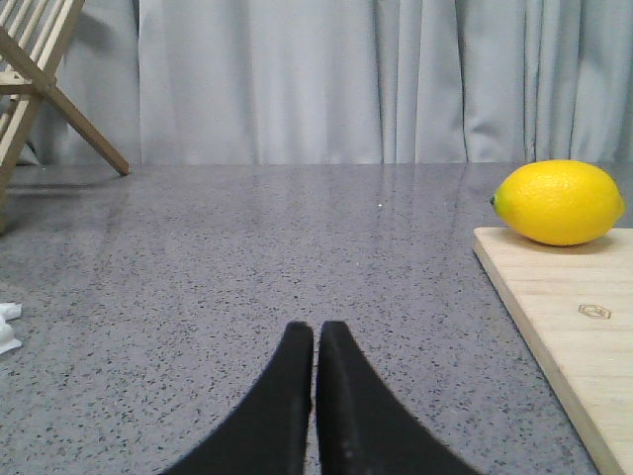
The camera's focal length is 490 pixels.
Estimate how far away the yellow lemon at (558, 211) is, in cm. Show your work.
Actual span ≈ 6.4 cm
Endpoints: (558, 159), (558, 245)
Span in pixels = 245 - 159 = 86 px
Distance = focal length · actual span / span in pixels = 490 · 6.4 / 86 = 36.5 cm
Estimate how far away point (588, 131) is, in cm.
69.7
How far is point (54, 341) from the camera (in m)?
0.304
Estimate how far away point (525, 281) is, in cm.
32.2
